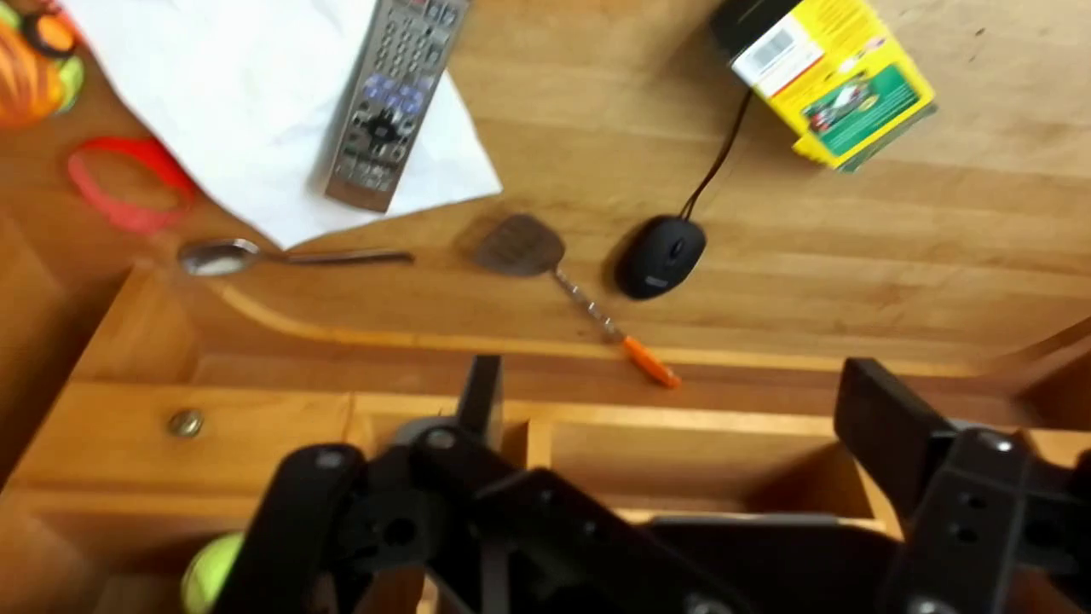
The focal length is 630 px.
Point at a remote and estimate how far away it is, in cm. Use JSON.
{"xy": [383, 128], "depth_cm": 43.2}
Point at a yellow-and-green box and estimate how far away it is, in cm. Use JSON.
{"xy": [839, 85], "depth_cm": 39.2}
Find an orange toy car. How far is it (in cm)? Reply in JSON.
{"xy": [25, 81], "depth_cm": 38.1}
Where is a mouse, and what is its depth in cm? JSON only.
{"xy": [663, 257], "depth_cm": 54.7}
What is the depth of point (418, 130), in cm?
43.2
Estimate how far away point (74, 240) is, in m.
0.516
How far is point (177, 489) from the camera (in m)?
0.438
